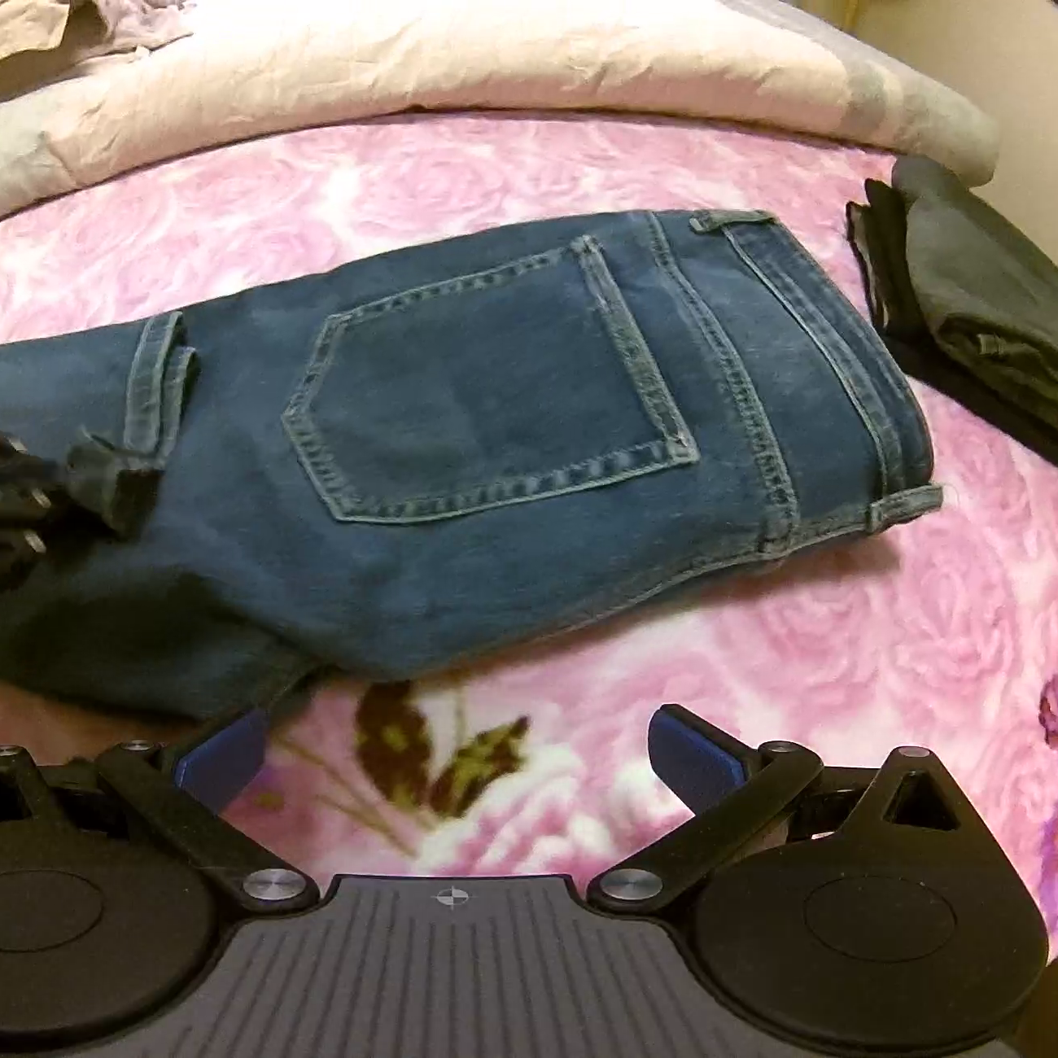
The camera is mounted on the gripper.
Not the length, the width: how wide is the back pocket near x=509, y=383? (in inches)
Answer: 6.2 in.
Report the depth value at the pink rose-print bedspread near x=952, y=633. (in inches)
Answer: 8.6 in.
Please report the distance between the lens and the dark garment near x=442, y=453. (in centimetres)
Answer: 24.9 cm.
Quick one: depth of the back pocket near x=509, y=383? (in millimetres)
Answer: 254 mm.
